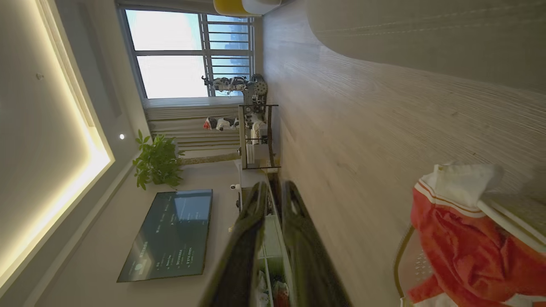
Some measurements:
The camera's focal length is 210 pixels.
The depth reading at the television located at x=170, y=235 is 2.43m.
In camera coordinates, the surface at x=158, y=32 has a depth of 3.27m.
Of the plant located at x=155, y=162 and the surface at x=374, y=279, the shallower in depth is the surface at x=374, y=279.
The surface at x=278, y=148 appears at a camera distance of 2.64m.
